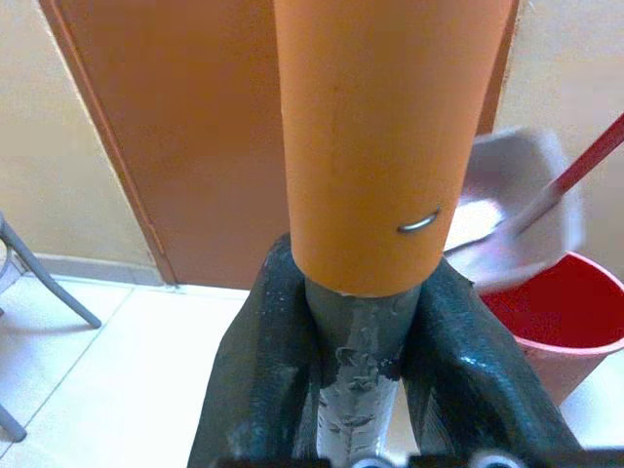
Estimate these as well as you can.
distance from camera to point [360, 431]? Reply in plain English. Around 9.1 cm.
Give me the depth of point [153, 264]. Reply in plain English. Close to 112.0 cm.
What's the distance from my viewpoint to point [584, 273]? Reply in plain English. It's roughly 71.7 cm from the lens.
